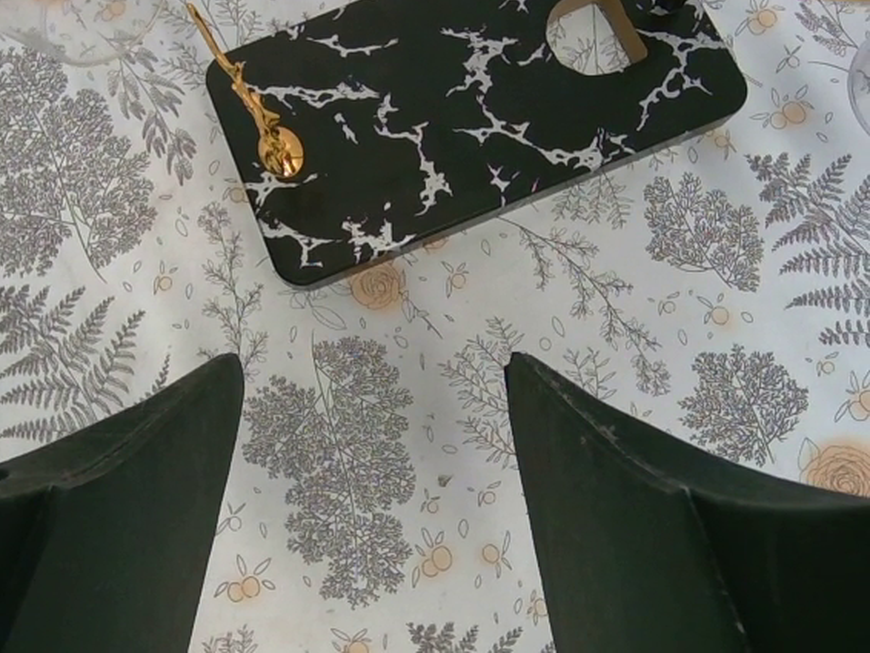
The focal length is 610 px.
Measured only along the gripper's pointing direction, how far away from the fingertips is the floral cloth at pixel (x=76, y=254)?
0.150 meters.
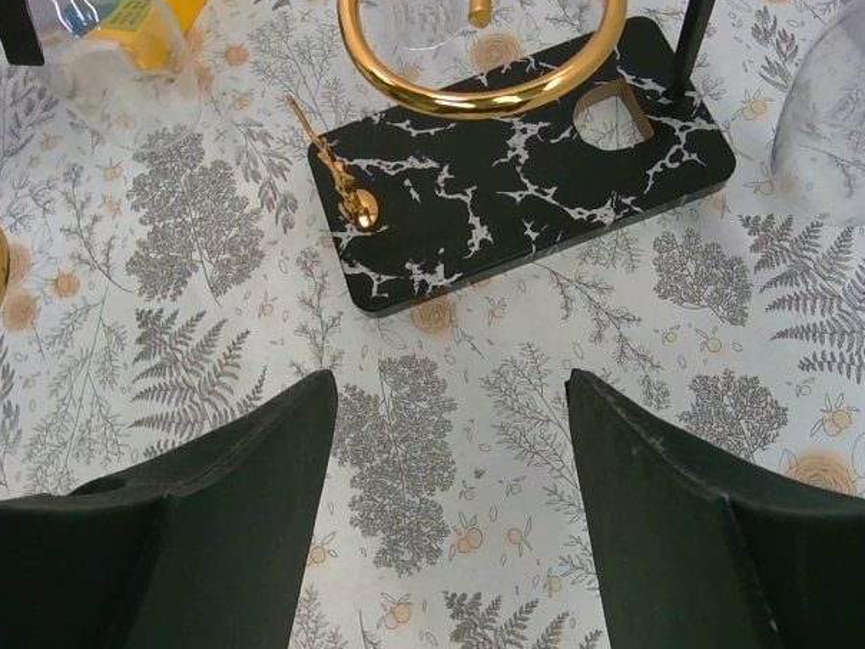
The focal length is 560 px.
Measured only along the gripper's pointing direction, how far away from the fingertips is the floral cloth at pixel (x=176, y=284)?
0.191 meters.
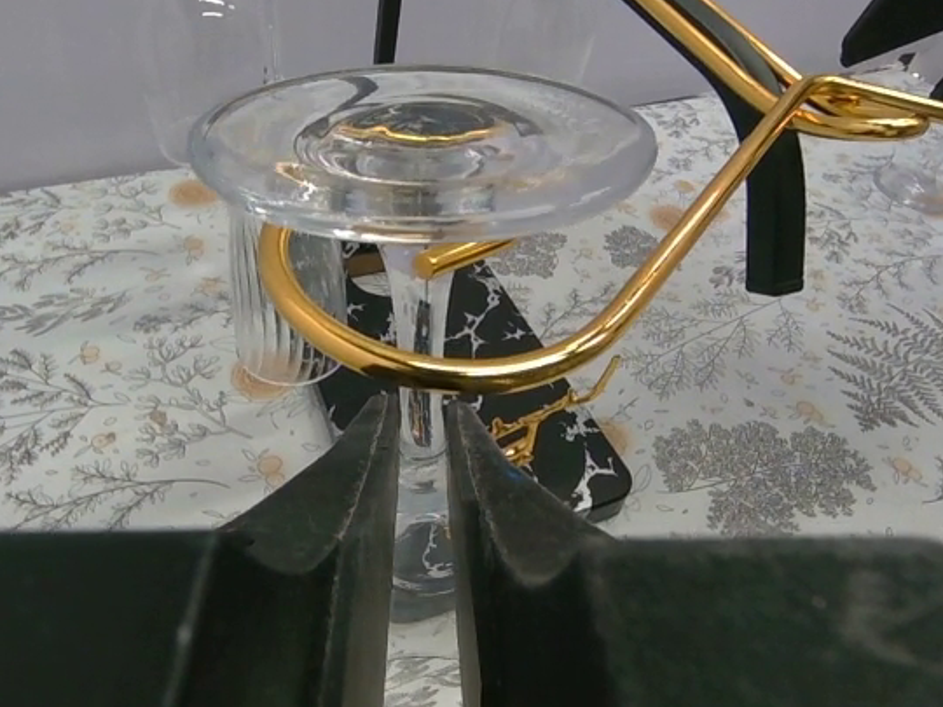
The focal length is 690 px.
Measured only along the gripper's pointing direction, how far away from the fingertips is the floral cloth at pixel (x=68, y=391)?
0.142 meters.
